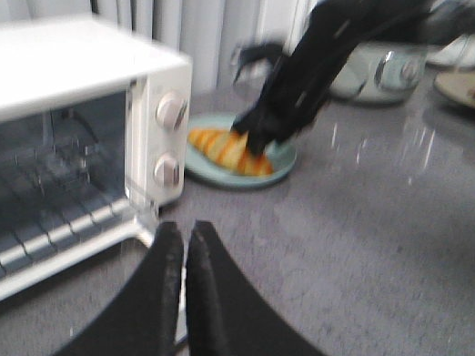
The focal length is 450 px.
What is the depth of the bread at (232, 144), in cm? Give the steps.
Real span ≈ 5.5 cm
Opposite edges: (227, 167), (235, 132)
Apparent span = √((235 - 227)² + (167 - 132)²) = 36 px
Depth = focal length × real span / apparent span = 450 × 5.5 / 36 = 68.8 cm
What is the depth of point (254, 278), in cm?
48.3
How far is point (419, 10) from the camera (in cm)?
41.0
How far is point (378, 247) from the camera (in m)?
0.541
